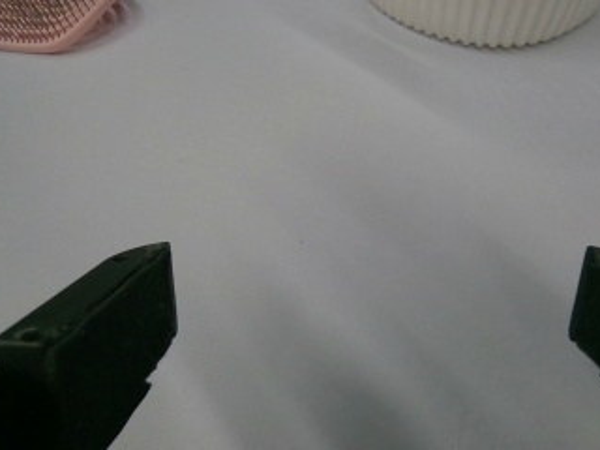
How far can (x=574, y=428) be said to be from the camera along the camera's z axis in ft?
0.380

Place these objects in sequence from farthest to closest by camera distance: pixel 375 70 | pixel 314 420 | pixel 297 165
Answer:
1. pixel 375 70
2. pixel 297 165
3. pixel 314 420

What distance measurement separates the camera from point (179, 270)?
170 millimetres

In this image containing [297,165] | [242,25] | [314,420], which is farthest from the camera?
[242,25]

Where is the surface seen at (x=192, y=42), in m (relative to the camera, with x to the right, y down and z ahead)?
(-0.067, -0.114, 0.258)

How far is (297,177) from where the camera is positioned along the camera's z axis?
0.613 feet

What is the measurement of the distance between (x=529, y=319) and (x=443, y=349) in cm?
3.2

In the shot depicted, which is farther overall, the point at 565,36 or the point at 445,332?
the point at 565,36

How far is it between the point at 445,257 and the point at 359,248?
3.4cm

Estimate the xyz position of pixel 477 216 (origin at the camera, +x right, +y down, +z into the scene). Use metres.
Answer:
(0.072, -0.003, 0.160)

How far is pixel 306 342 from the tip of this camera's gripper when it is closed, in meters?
0.051

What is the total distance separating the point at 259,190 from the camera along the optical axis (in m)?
0.186

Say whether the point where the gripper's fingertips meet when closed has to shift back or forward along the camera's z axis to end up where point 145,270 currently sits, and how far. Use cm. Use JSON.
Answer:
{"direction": "back", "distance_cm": 3.1}

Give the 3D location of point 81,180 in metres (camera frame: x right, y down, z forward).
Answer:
(-0.107, -0.022, 0.208)

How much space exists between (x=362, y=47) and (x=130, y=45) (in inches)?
5.87

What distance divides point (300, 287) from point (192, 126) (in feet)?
0.365

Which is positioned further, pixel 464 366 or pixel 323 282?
pixel 323 282

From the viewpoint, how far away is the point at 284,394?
0.137m

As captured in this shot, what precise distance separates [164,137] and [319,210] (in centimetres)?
9.7

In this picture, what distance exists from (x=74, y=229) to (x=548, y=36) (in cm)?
25.4

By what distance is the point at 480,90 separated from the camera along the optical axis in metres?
0.198

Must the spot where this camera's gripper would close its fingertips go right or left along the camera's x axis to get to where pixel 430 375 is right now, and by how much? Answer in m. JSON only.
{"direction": "right", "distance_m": 0.026}

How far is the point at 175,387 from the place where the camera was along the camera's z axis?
0.474 feet

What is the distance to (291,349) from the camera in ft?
0.474

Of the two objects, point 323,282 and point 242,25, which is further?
point 242,25

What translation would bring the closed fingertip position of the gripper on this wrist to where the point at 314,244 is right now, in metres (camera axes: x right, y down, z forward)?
(-0.012, 0.002, 0.055)

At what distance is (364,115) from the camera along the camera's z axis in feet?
0.659
